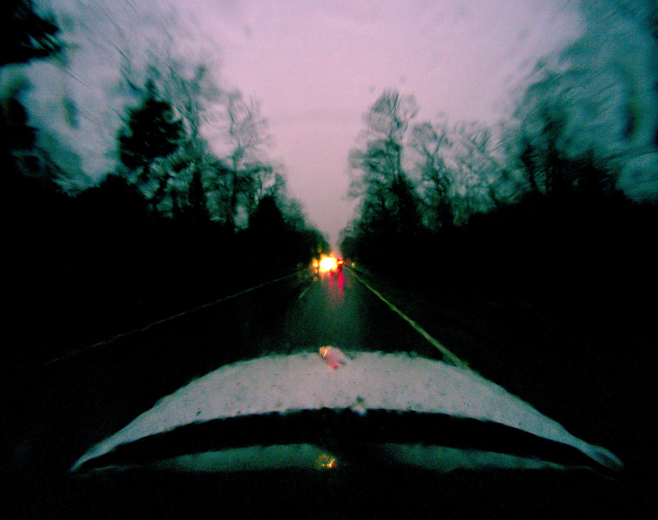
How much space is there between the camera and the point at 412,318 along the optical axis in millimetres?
6502

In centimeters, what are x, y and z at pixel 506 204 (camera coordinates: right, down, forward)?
(947, -293, 1352)

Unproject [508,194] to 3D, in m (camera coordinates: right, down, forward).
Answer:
(10.40, -3.74, 14.66)

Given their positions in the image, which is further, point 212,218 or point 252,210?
point 252,210

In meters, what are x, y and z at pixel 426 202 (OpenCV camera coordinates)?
(9.44, -5.53, 24.91)

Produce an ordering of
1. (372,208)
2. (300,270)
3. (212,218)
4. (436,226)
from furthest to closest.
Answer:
(372,208), (300,270), (436,226), (212,218)

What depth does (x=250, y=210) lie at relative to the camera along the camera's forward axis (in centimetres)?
2957

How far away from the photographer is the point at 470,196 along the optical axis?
16807 mm

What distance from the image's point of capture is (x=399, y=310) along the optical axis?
24.0 feet

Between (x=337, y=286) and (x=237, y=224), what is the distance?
14042 millimetres

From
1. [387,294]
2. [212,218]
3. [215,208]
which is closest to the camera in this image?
[387,294]

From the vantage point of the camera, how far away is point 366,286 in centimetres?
1444

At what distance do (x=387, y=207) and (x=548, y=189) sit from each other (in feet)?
103

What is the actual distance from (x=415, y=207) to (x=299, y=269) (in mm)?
19354

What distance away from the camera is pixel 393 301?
29.4ft

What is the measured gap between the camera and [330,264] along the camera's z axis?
3010 centimetres

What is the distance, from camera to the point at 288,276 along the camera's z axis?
24.8 m

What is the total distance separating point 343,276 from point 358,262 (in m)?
8.16

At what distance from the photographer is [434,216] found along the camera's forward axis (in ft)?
82.2

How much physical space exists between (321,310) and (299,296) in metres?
2.89

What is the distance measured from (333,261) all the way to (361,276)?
7.84 m

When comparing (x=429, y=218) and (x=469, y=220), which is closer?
(x=469, y=220)
